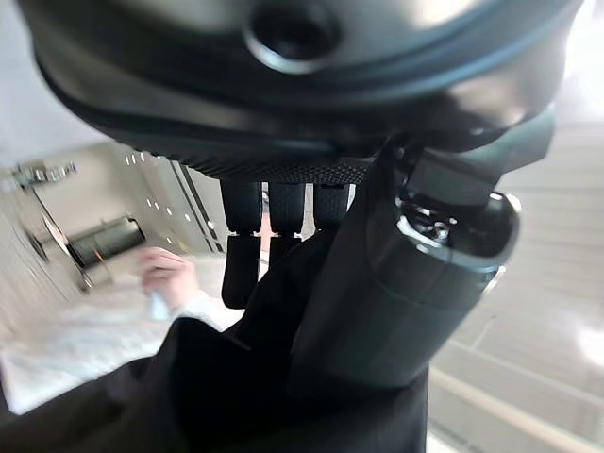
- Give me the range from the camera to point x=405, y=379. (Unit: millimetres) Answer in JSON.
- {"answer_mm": 73}
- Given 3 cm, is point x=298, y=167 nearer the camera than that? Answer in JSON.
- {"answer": false}
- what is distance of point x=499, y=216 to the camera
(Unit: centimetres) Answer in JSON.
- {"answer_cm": 7}
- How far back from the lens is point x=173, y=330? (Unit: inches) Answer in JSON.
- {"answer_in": 3}
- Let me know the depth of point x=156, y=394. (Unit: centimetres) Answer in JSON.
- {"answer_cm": 7}
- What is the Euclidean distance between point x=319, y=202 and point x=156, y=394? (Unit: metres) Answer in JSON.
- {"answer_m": 0.10}
